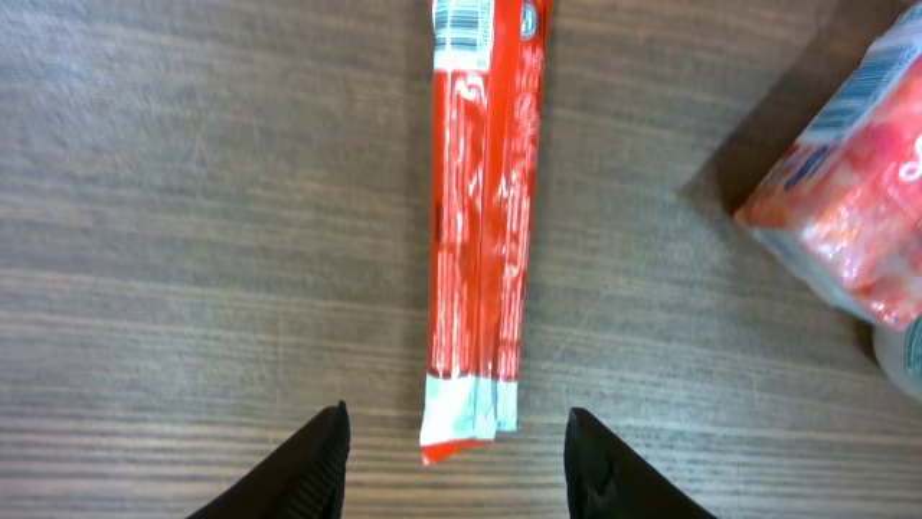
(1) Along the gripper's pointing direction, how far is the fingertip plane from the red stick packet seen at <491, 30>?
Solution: The forward distance from the fingertips along the gripper's pointing direction to the red stick packet seen at <491, 30> is 5.1 centimeters.
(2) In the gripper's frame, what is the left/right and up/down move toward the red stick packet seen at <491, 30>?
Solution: In the end effector's frame, pointing the fingers straight at the red stick packet seen at <491, 30> calls for a shift of 0.8 centimeters to the right and 7.4 centimeters up.
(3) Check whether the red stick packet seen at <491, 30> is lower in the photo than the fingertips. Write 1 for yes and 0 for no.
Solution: 0.
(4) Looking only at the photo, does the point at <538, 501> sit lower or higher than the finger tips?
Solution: In the photo, the point at <538, 501> appears lower than the finger tips.
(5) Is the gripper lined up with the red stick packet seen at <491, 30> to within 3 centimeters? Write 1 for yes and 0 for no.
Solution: 0
